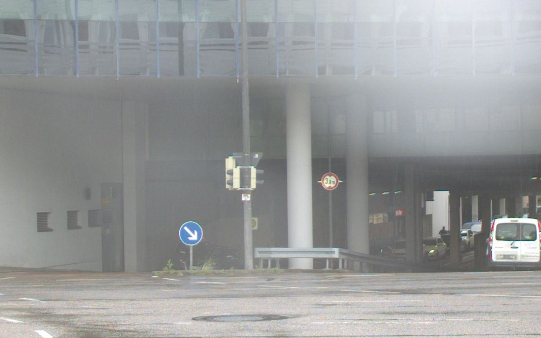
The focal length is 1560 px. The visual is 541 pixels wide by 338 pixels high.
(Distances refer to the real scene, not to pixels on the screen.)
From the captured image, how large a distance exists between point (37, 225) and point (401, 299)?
1188 inches

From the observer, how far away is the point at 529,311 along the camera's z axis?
65.9 ft

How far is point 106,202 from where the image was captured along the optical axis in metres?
57.2

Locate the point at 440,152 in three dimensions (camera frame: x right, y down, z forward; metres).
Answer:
(6.25, -0.62, 57.49)

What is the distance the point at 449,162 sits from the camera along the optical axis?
67.5 meters

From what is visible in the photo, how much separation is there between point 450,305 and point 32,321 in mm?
5773

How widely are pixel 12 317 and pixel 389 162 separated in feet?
158

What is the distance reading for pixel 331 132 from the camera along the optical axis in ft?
193

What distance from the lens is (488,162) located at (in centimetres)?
6721

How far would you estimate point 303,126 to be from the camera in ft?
165

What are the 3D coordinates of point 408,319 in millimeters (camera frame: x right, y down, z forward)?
(1700, 1847, 19245)

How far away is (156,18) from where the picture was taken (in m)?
46.0

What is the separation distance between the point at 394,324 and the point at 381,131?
1557 inches

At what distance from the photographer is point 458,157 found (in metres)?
67.2

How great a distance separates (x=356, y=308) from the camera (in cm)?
2118

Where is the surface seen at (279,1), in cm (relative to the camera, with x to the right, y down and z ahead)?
(26, -498, 4683)
